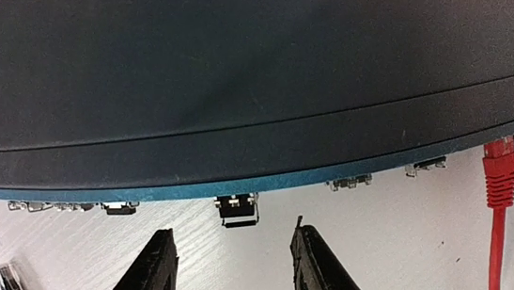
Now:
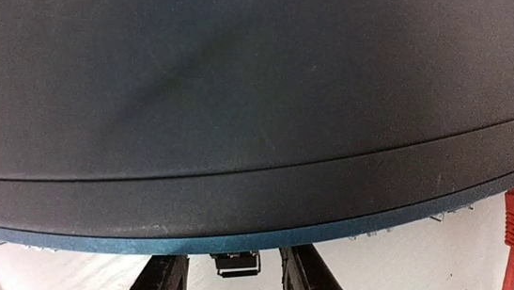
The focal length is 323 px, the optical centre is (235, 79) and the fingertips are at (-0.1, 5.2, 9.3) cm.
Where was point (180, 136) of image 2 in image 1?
[190, 102]
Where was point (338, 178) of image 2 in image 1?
[318, 131]
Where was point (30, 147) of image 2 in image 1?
[66, 120]
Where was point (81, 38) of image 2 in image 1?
[109, 30]
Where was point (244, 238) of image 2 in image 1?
[240, 182]
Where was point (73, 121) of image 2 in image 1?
[102, 96]
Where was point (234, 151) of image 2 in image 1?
[234, 111]
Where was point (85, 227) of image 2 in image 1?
[111, 181]
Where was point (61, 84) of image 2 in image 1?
[92, 67]
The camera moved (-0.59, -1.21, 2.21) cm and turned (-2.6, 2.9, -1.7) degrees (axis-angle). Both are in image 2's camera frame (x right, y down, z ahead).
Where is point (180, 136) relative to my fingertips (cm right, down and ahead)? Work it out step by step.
Match in image 1: (190, 102)
Lens distortion: small
Without the rotation = (190, 102) rotated by (2.6, -2.9, 1.7) degrees = (173, 86)
Disparity in y = 86 - 136 = -50 px
Pixels from centre = 86 - 79 = 7 px
Depth = (focal length * move down - pixels from centre * move ahead) / disparity = (323 * (-1.21) - 7 * 2.21) / (-50) = (-390.83 - 15.47) / (-50) = -406.3 / (-50) = 8.1 cm
Right of the camera = (x - centre x) * depth / focal length = (180 - 235) * 8.1 / 323 = -1.4 cm
Down from the camera = (y - centre y) * depth / focal length = (136 - 79) * 8.1 / 323 = 1.4 cm
Offset = (right, down, depth) - fingertips = (-1.4, 1.4, 8.1) - (-0.1, 5.2, 9.3) = (-1.3, -3.8, -1.2) cm
Between the fingers? no
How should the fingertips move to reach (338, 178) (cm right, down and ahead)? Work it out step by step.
Match in image 1: (318, 131)
Lens distortion: small
Without the rotation = (318, 131) rotated by (2.6, -2.9, 1.7) degrees = (299, 118)
Disparity in y = 118 - 178 = -60 px
Pixels from centre = 118 - 79 = 39 px
Depth = (focal length * move down - pixels from centre * move ahead) / disparity = (323 * (-1.21) - 39 * 2.21) / (-60) = (-390.83 - 86.19) / (-60) = -477.02 / (-60) = 8.0 cm
Right of the camera: about 2.7 cm
Down from the camera: about 2.6 cm
Offset = (right, down, depth) - fingertips = (2.7, 2.6, 8.0) - (-0.1, 5.2, 9.3) = (2.8, -2.6, -1.3) cm
Between the fingers? no
